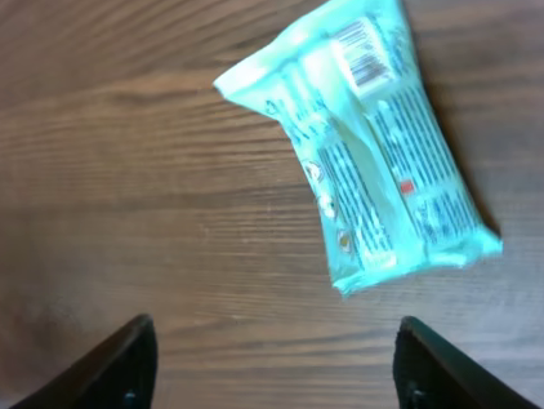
- Taking x to grow rightward, would the offset dx = x_centre - x_object for the barcode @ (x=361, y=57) be positive or negative?
a: positive b: negative
- b
- Does moving the barcode to the image centre require increasing its x-coordinate?
a: yes b: no
- b
